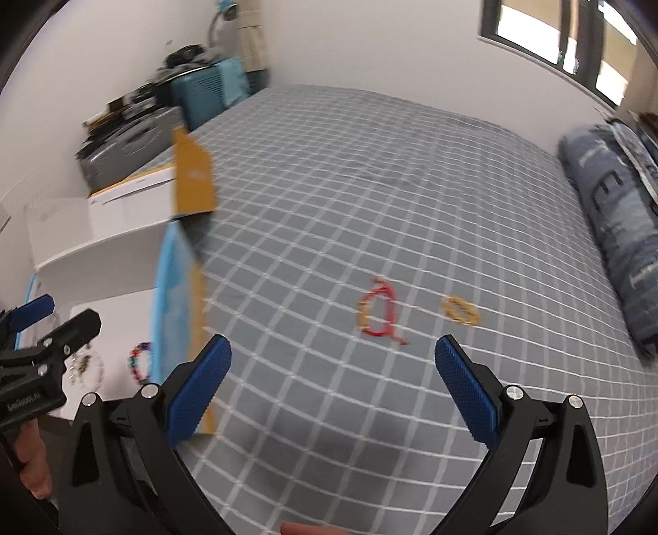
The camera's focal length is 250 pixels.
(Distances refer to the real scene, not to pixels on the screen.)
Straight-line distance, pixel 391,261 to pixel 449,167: 43.3cm.
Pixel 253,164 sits 59.3cm from the camera.
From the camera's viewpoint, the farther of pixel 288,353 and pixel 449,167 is pixel 449,167.
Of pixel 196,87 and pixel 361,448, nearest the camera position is pixel 361,448.
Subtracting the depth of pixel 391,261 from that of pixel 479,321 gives -7.2cm.
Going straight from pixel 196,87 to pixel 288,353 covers 107.0cm.
